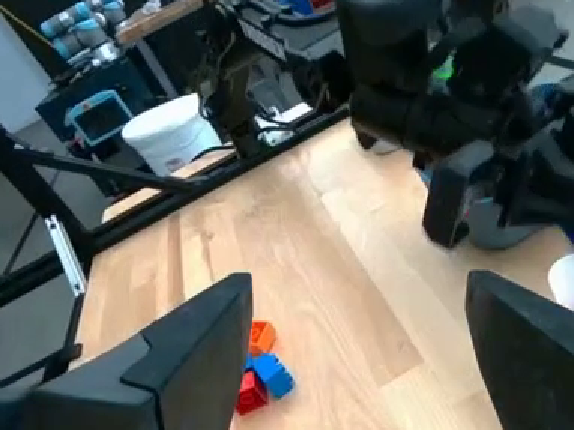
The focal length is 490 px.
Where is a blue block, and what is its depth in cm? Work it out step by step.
Pixel: (271, 370)
Edges: (260, 356), (286, 393)
Size in pixels = √((286 − 260)² + (393 − 356)²) = 45 px
True size ≈ 4.3 cm
Depth = focal length × true size / size in pixels = 490 × 4.3 / 45 = 46.8 cm
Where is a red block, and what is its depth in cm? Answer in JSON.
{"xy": [254, 397], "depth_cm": 46.6}
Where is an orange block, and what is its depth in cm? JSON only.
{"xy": [263, 331], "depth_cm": 52.1}
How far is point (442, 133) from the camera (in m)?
0.31
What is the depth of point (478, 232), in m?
0.49
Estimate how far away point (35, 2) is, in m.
4.12
